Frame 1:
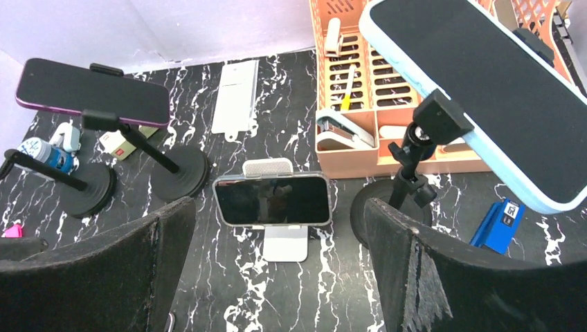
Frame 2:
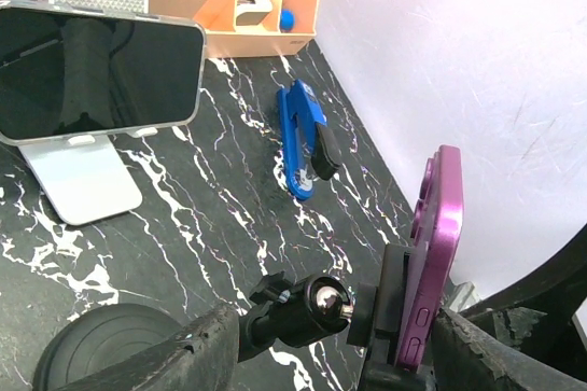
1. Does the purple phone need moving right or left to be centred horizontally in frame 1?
right
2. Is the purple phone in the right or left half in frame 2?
right
